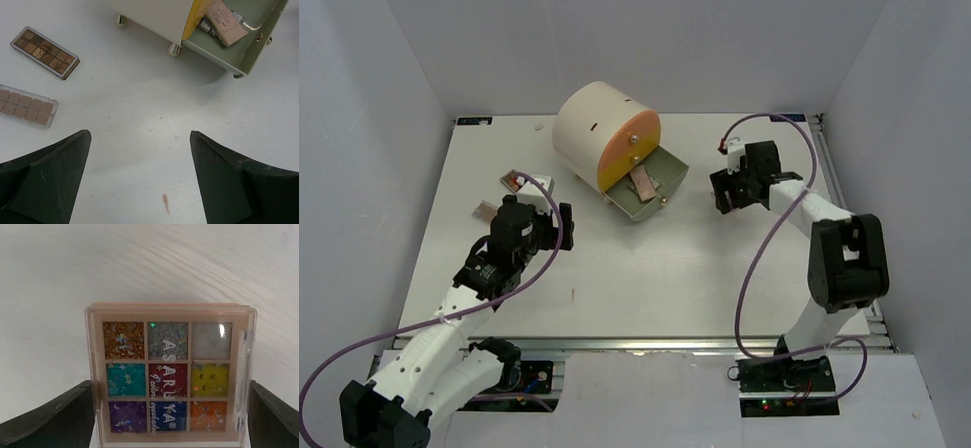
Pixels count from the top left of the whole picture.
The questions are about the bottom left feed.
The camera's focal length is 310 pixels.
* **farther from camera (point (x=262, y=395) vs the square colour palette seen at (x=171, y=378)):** The square colour palette seen at (x=171, y=378)
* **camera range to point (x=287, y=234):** 21 cm
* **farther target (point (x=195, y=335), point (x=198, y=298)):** Point (x=198, y=298)
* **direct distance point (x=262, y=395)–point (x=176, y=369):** 5 cm
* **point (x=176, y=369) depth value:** 15 cm
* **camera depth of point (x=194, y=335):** 15 cm
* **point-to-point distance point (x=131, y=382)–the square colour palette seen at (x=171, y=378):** 2 cm
